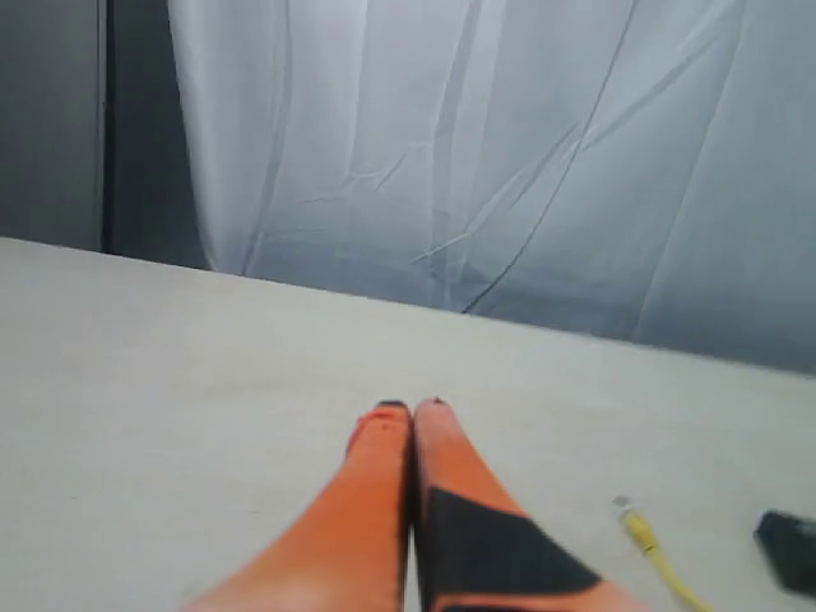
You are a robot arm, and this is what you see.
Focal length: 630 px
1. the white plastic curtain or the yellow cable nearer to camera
the yellow cable
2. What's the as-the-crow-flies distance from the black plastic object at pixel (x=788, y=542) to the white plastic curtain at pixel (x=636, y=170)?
44.1 cm
